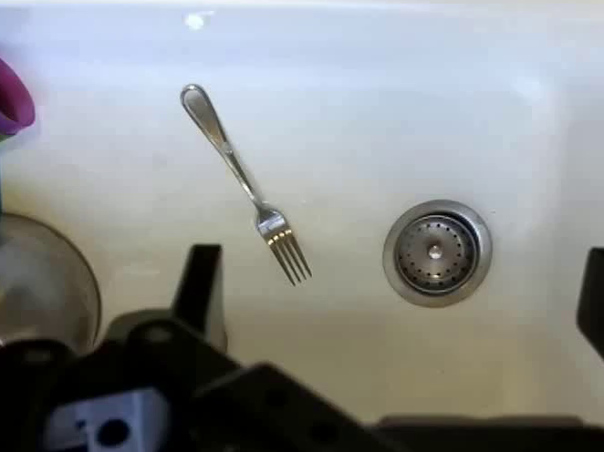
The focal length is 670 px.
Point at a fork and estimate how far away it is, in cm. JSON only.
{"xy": [233, 159], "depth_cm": 63.7}
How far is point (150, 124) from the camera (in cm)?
62.6
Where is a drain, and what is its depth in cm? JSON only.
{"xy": [435, 254], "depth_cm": 67.5}
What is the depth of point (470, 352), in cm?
69.1
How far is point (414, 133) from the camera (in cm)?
64.6
